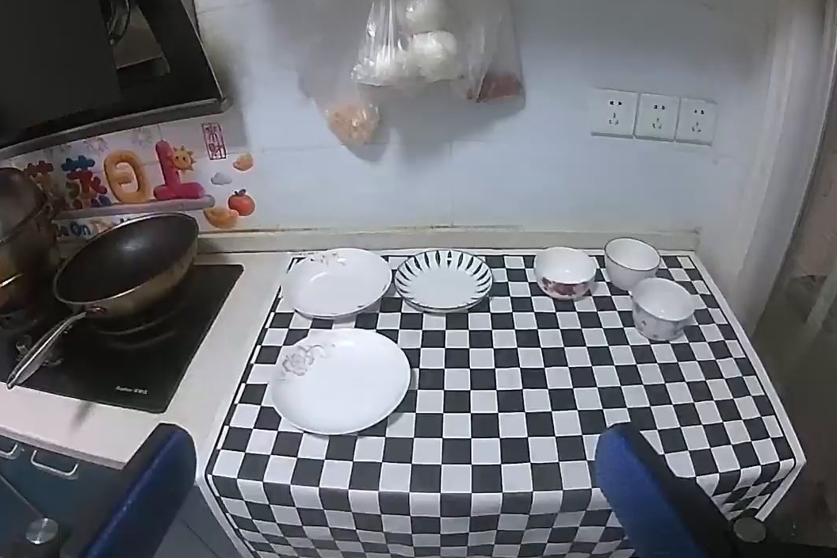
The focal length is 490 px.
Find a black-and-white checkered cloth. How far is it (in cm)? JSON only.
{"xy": [510, 419], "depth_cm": 66.2}
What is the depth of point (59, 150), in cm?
97.7
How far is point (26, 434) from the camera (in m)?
0.672
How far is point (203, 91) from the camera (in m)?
0.782
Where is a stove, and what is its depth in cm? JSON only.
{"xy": [98, 332], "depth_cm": 80.9}
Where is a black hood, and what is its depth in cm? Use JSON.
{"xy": [19, 7], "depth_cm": 53.0}
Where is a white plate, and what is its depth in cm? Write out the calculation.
Location: (338, 282)
Endpoints: (282, 285), (390, 285)
Span in pixels = 390 - 282 = 108 px
True span ≈ 21.4 cm
Depth = focal length × true span / span in pixels = 490 × 21.4 / 108 = 97.1 cm
